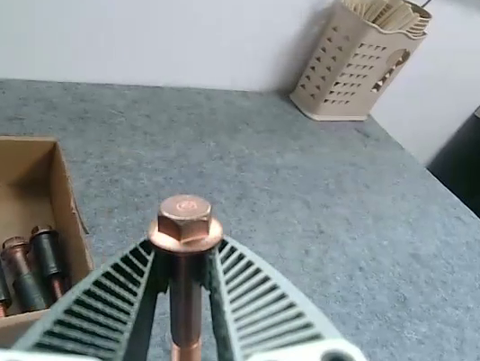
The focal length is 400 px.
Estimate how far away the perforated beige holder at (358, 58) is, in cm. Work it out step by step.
Real size ≈ 15.9 cm
Edges: (330, 120), (377, 27)
Size in the image = √((377 − 330)² + (120 − 27)²) = 104 px
Depth = focal length × real size / size in the image = 400 × 15.9 / 104 = 61.2 cm
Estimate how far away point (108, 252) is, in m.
0.329
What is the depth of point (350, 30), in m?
0.591
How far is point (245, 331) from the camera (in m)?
0.086
